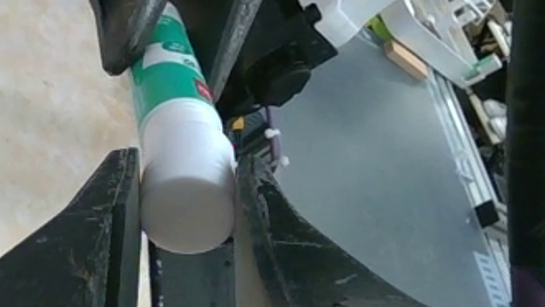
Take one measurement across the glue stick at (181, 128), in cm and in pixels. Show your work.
True span ≈ 1.7 cm
Edges: (139, 132), (221, 126)
Apparent span = √((221 - 139)² + (132 - 126)²) = 82 px
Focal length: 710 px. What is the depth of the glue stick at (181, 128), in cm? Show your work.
Distance from the camera = focal length × true span / apparent span = 710 × 1.7 / 82 = 14.7 cm
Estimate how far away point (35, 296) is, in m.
0.077
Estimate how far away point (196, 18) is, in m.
0.214
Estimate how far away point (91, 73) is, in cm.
55.6
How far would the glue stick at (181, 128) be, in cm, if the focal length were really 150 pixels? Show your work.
Distance from the camera = focal length × true span / apparent span = 150 × 1.7 / 82 = 3.1 cm
